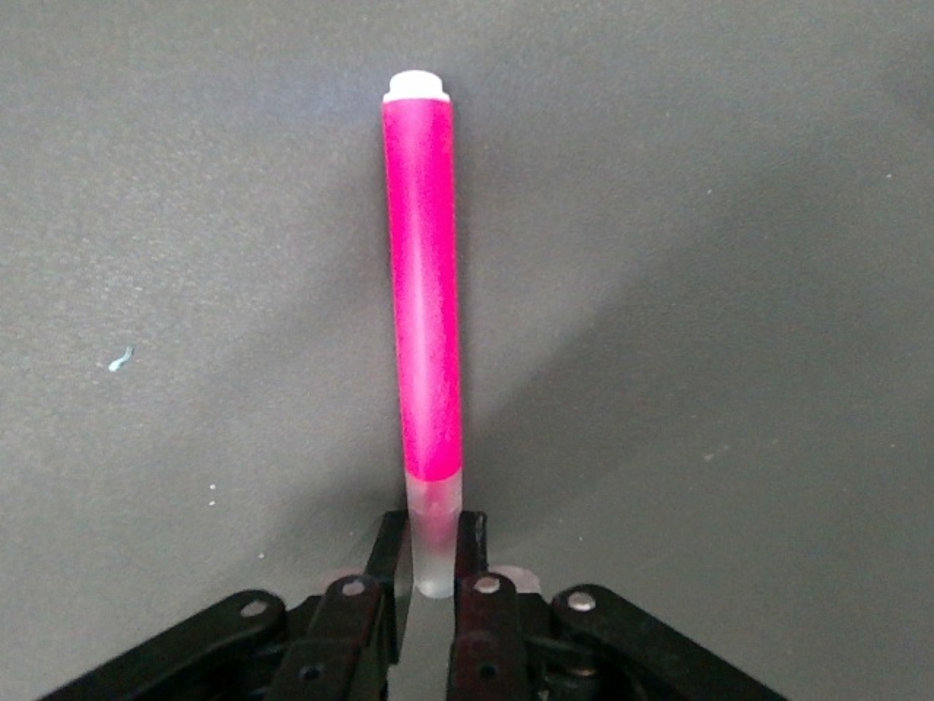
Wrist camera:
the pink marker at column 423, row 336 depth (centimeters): 13.7
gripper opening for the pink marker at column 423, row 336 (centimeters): 1.5
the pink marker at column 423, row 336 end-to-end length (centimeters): 13.6
